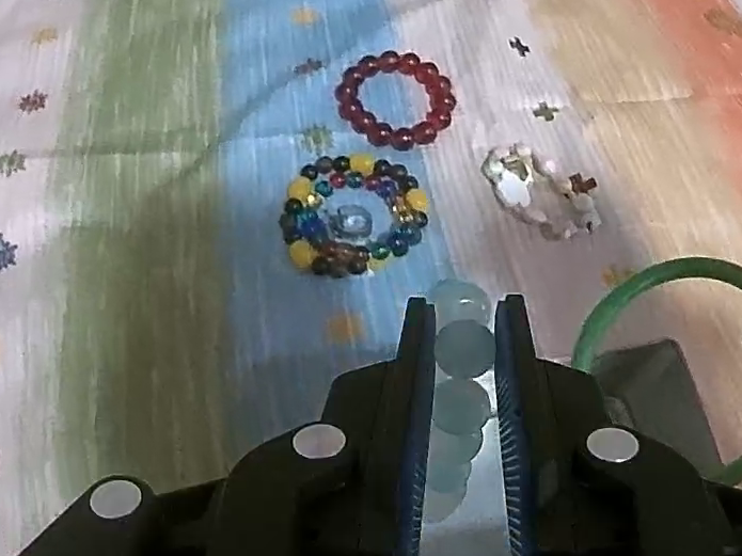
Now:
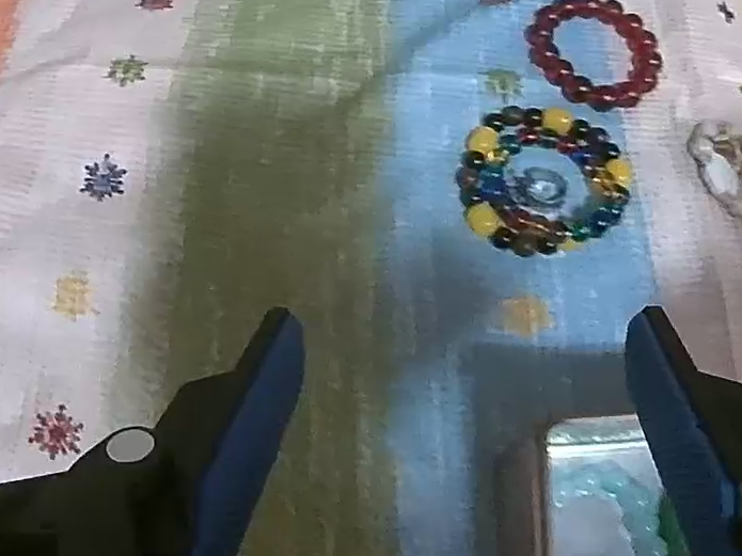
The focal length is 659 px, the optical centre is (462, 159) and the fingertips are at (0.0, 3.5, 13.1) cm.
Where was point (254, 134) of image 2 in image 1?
[117, 206]
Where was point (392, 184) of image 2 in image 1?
[228, 233]
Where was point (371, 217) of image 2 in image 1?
[212, 262]
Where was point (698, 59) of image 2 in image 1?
[492, 93]
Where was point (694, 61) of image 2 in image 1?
[488, 95]
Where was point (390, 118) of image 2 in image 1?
[223, 180]
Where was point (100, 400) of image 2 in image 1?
[12, 431]
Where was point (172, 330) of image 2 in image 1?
[62, 370]
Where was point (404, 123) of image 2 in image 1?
[234, 182]
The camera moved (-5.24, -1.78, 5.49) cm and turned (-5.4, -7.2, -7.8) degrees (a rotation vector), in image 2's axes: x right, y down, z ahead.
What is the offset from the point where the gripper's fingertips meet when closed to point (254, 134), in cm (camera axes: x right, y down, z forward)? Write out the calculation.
In image 1: (117, 206)
Lens distortion: too large to triangulate
Estimated depth ≈ 29.2 cm
Right of the camera ≈ -9.6 cm
Down from the camera ≈ -1.1 cm
From the fingertips = (right, down, depth) − fingertips = (-9.6, -1.1, 29.2) − (0.0, 3.5, 13.1) = (-9.6, -4.6, 16.1) cm
Is that point where the fingertips would close? no
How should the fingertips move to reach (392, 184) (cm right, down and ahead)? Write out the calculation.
In image 1: (228, 233)
Lens distortion: too large to triangulate
Estimated depth ≈ 28.8 cm
Right of the camera = (x − centre x) × depth ÷ focal length = (392 − 462) × 28.8 ÷ 659 = -3.1 cm
Down from the camera = (y − centre y) × depth ÷ focal length = (184 − 159) × 28.8 ÷ 659 = 1.1 cm
From the fingertips = (right, down, depth) − fingertips = (-3.1, 1.1, 28.8) − (0.0, 3.5, 13.1) = (-3.1, -2.4, 15.7) cm
Is that point where the fingertips would close? no
